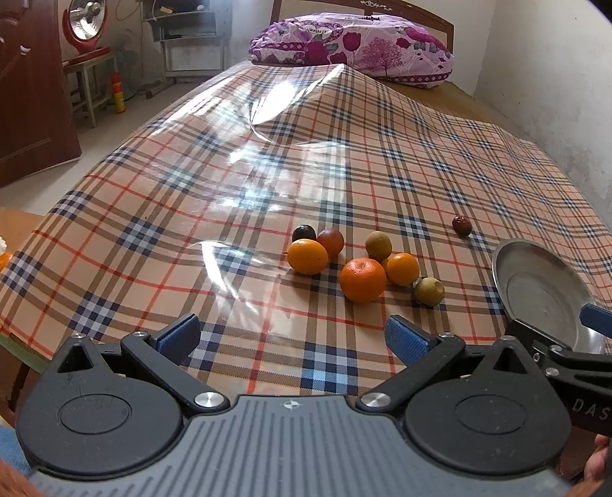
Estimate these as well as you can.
Input: What's the camera's distance to the surface at column 331, row 333, in inches? A rough figure will do.
Output: 8
Input: Need depth of the surface at column 283, row 191 from the camera. Answer in inches. A rough figure will do.
Output: 14
Input: distance from camera to the surface at column 375, row 251, in inches? A rough figure will do.
Output: 11
Input: How far is the surface at column 249, row 246 from me, looking through this camera, in inches? A rough figure will do.
Output: 11
Input: Work out whether the surface at column 475, row 84 or the surface at column 244, row 455 is the more distant one.
Output: surface at column 475, row 84
Input: How far is the surface at column 101, row 42 from where the picture was taken, in inches? A rough figure will do.
Output: 43
